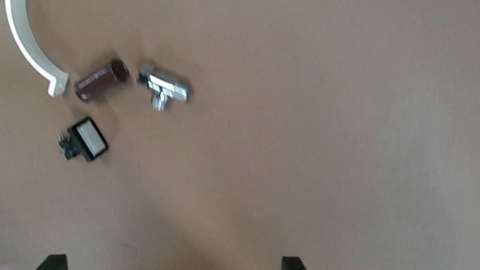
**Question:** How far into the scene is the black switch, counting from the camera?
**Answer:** 441 mm

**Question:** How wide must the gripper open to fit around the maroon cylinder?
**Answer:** 26 mm

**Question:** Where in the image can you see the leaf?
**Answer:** I can't tell, because I don't see any leaf.

